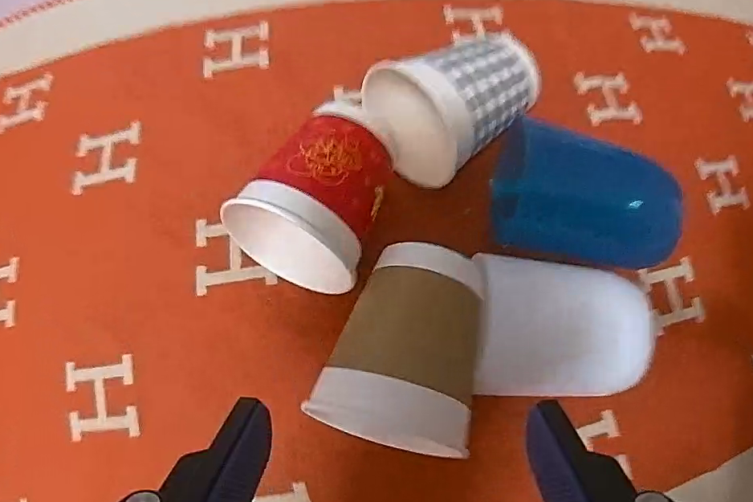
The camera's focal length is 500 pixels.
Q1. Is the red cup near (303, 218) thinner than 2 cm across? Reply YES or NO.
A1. NO.

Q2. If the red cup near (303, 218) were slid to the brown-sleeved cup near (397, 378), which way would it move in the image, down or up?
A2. Down.

